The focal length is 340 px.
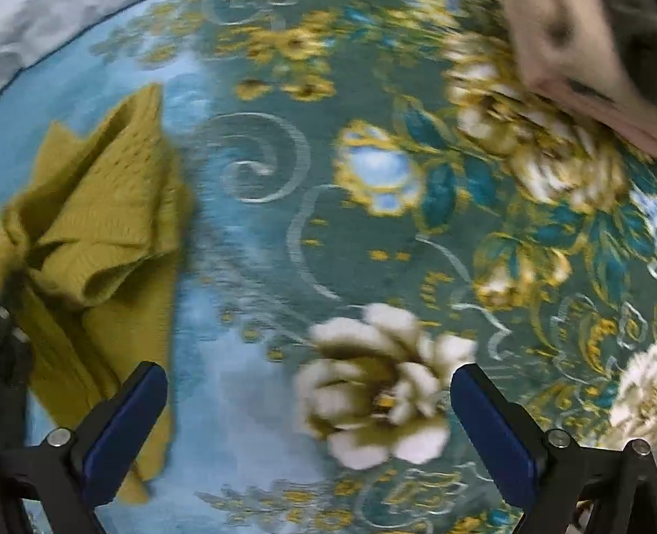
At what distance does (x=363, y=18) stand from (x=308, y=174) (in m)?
0.190

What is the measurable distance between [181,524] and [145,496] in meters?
0.047

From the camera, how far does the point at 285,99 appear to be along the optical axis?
0.285 meters

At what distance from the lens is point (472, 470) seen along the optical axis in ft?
0.905

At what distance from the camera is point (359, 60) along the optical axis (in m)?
0.291

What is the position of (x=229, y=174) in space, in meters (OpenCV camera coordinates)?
(-0.086, -0.081, 0.281)

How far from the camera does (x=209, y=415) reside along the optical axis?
10.47 inches

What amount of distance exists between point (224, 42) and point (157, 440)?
0.381m

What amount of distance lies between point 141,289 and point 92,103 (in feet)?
0.652

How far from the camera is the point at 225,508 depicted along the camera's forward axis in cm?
25.8

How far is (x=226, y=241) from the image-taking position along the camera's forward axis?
27.9cm

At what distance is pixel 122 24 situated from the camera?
0.251 meters

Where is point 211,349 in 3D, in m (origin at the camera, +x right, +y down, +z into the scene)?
(-0.097, 0.070, 0.269)

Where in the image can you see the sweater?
[94,229]

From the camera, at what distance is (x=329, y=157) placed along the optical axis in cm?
28.8
